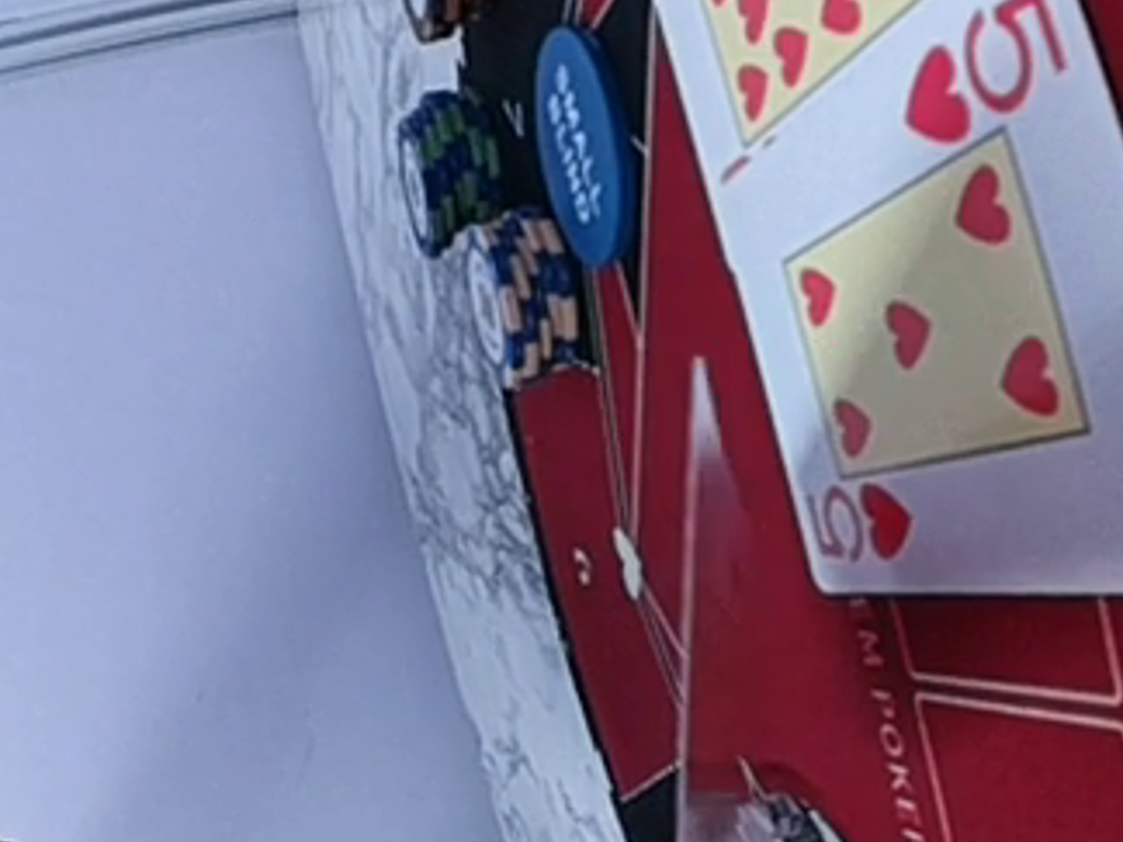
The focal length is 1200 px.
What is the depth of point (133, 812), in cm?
65.8
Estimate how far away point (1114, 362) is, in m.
0.107
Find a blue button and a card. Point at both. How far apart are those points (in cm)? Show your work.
Blue button: at (590, 157), depth: about 22.3 cm
Card: at (944, 251), depth: about 12.9 cm
Difference in the image plane: about 5.6 cm
Depth difference = 22.3 - 12.9 = 9.4 cm
Straight-line distance = sqrt(difference in the image plane^2 + depth difference^2) = sqrt(5.6^2 + 9.4^2) = 10.9 cm
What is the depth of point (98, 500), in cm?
67.5
